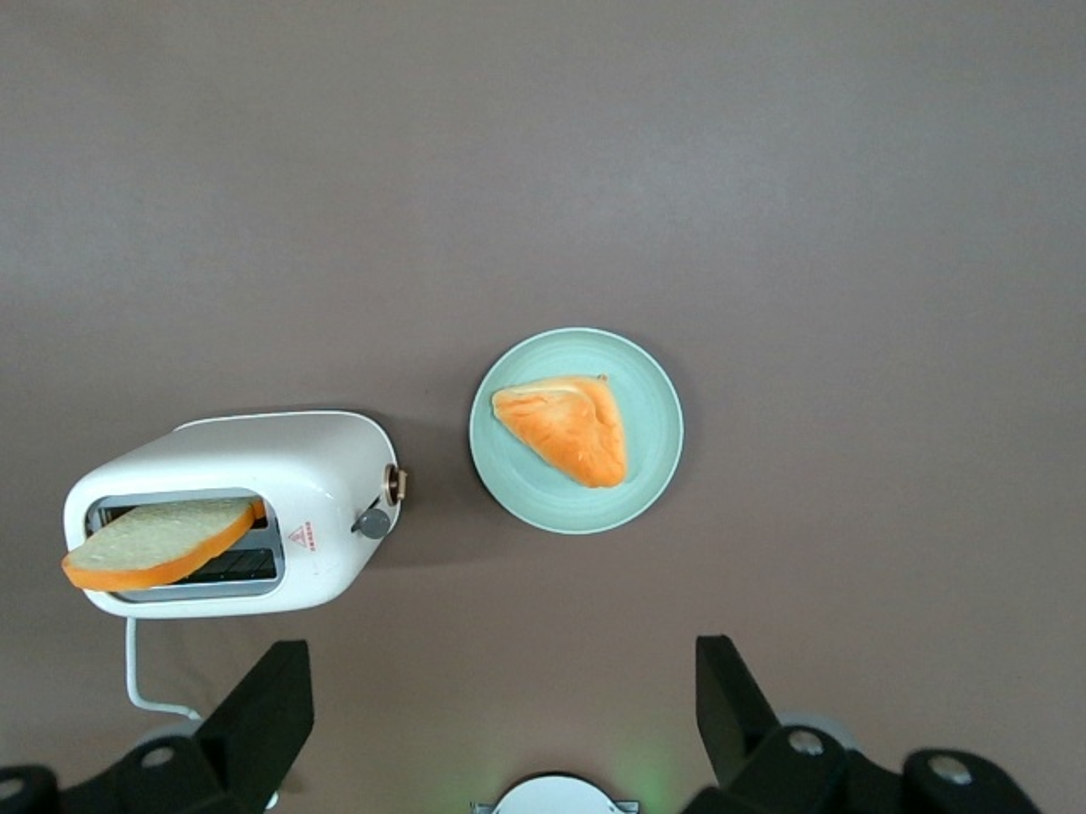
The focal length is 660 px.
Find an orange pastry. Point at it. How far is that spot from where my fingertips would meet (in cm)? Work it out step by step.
Where the fingertips would meet: pixel (509, 632), depth: about 15.5 cm
Orange pastry: pixel (569, 429), depth: about 58.9 cm
Forward = object depth - fingertip depth = 58.9 - 15.5 = 43.4 cm
Right of the fingertips: about 2.7 cm
Down from the fingertips: about -3.4 cm
Distance = sqrt(forward^2 + right^2 + down^2) = sqrt(43.4^2 + 2.7^2 + (-3.4)^2) = 43.6 cm
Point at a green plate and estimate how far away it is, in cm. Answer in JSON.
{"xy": [652, 485], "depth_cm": 62.9}
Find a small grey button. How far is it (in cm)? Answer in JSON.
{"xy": [370, 523], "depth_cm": 50.7}
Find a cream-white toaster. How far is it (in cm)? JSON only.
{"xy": [255, 467], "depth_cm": 48.6}
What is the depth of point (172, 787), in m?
0.086
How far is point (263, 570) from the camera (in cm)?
51.3
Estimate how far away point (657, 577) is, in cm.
67.0
